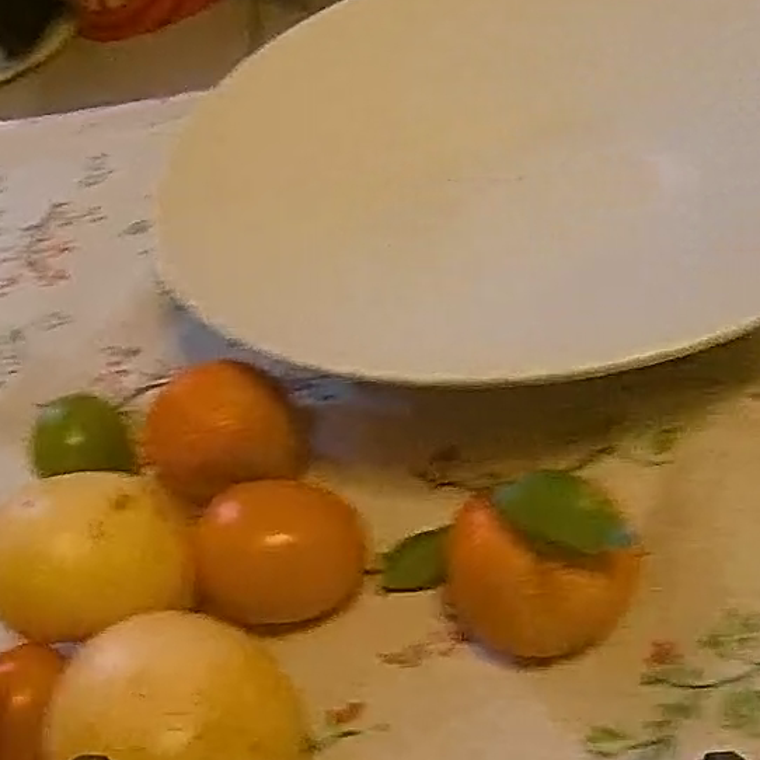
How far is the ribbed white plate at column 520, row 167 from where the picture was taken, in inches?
The depth is 12.0 in.
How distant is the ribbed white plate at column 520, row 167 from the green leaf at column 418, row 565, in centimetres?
approx 14.2 cm
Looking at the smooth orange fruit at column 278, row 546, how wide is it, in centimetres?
Around 3.7 cm across.
